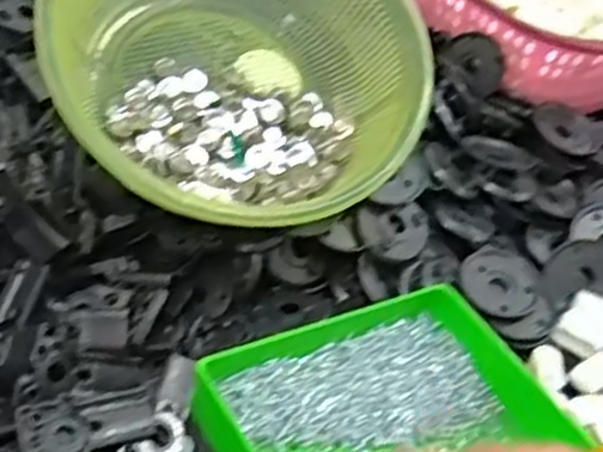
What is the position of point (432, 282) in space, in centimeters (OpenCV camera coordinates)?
(6.8, 3.0, 47.2)

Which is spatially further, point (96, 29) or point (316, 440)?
point (96, 29)

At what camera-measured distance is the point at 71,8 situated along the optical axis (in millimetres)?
418

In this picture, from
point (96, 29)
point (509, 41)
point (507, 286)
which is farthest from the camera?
point (509, 41)

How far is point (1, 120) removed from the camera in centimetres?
41.4

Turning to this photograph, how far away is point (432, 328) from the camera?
0.448 metres

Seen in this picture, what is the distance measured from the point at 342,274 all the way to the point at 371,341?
0.059m

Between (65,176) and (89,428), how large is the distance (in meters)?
0.129

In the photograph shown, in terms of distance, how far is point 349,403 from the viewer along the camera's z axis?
40.3 cm

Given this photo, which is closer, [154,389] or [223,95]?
[154,389]

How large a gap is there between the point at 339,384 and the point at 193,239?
0.344ft

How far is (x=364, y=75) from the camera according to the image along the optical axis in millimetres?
478

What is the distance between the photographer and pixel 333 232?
47.2cm

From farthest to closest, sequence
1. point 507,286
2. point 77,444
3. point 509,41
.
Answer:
point 509,41 > point 507,286 > point 77,444

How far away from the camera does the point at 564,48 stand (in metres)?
0.550

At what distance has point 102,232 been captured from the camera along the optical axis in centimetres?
42.8

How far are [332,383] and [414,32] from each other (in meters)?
0.183

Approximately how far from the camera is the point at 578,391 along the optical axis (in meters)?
0.463

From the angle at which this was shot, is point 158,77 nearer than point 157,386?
No

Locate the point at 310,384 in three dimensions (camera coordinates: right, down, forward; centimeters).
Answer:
(0.3, 7.4, 40.5)

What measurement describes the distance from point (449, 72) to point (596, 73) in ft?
0.379

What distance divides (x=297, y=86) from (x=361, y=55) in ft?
0.131

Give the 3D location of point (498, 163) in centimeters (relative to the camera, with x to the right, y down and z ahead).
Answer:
(11.1, -3.6, 51.9)
